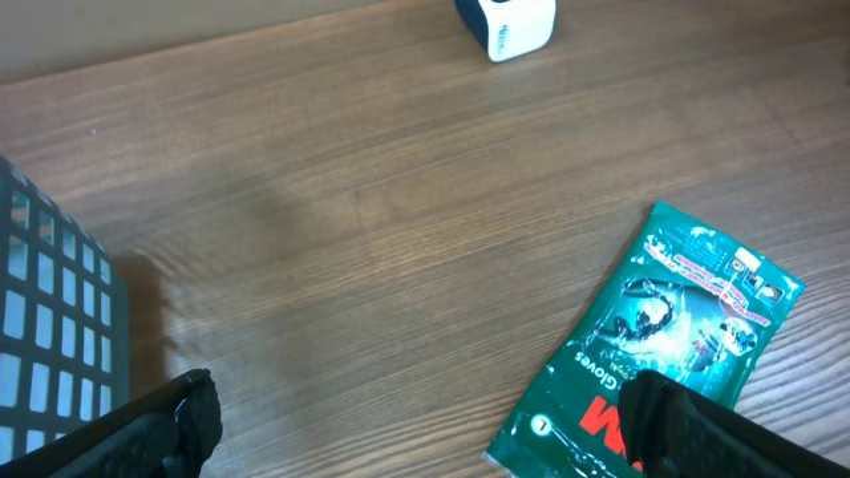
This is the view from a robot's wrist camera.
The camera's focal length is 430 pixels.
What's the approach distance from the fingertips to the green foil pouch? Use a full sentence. The approach-axis offset between the TCP and the green foil pouch is 227 mm.
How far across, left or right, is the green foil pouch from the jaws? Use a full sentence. To be in line with the green foil pouch, the fingertips should slide 219 mm to the right.
